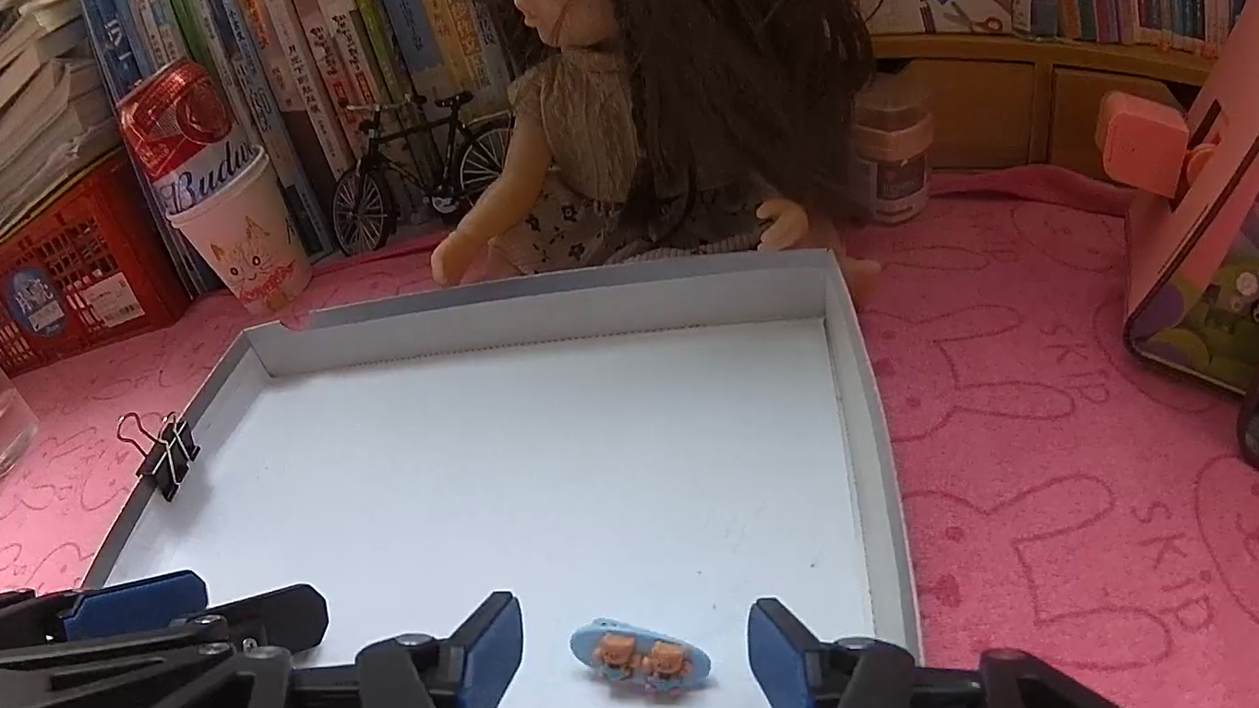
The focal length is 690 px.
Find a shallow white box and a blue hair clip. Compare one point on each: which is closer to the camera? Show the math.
Shallow white box: pixel (652, 444), depth ≈ 25.4 cm
Blue hair clip: pixel (616, 648), depth ≈ 17.7 cm
Depths: 17.7 < 25.4
Answer: blue hair clip
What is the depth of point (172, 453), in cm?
26.7
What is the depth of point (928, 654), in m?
0.180
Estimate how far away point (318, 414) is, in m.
0.307
